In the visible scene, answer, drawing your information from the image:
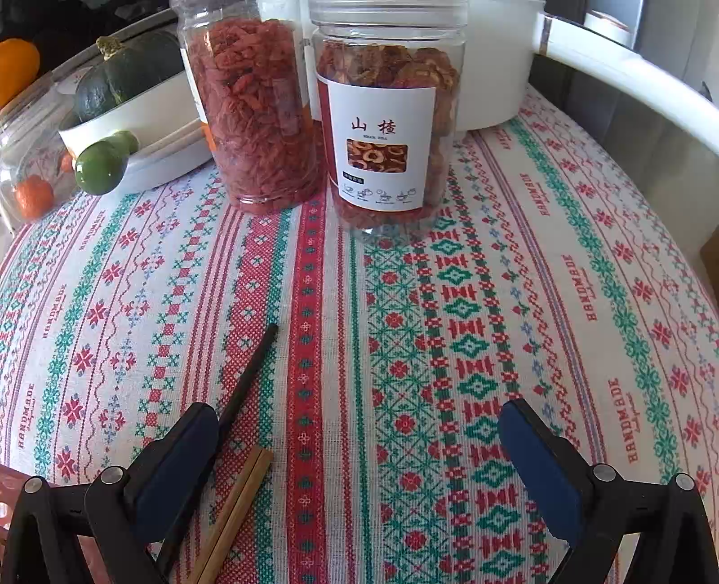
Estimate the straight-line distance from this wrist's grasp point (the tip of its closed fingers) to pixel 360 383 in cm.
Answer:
0.4

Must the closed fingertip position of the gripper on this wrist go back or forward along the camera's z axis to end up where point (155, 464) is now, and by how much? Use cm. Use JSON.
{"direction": "back", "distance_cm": 6.8}

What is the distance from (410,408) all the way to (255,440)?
0.066 meters

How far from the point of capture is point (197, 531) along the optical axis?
9.5 centimetres

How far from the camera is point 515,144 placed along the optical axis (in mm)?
236

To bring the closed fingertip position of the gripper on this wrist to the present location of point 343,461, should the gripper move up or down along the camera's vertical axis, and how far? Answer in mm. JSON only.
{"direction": "down", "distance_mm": 27}

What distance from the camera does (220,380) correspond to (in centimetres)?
13.1

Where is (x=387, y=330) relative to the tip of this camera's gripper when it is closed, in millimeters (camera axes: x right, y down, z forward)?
(11, -23, 16)

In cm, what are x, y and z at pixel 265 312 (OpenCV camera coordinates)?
(-4.5, 0.6, 14.9)

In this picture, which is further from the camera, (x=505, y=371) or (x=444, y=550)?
(x=505, y=371)

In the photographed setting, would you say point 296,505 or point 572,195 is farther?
point 572,195

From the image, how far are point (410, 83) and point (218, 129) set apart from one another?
96mm

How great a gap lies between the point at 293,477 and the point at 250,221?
0.142 meters

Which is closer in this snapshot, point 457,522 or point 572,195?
point 457,522

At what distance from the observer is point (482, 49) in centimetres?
14.8

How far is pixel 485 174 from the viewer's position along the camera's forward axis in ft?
0.687

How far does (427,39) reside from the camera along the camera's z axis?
0.086 metres

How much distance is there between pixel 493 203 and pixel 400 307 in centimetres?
10.5

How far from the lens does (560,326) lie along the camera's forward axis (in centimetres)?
14.6

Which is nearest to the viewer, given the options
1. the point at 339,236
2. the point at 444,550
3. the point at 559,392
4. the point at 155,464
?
the point at 155,464

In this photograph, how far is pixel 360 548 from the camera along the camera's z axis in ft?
0.316

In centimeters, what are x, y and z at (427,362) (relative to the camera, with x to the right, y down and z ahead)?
(2.9, 2.7, 13.7)

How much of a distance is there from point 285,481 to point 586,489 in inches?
4.15

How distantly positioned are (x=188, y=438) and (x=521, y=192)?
23.7cm

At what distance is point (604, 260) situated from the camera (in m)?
0.171

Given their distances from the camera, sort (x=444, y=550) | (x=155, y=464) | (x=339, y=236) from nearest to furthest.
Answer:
(x=155, y=464) < (x=444, y=550) < (x=339, y=236)

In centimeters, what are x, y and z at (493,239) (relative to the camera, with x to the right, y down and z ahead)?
(7.8, -3.6, 17.6)
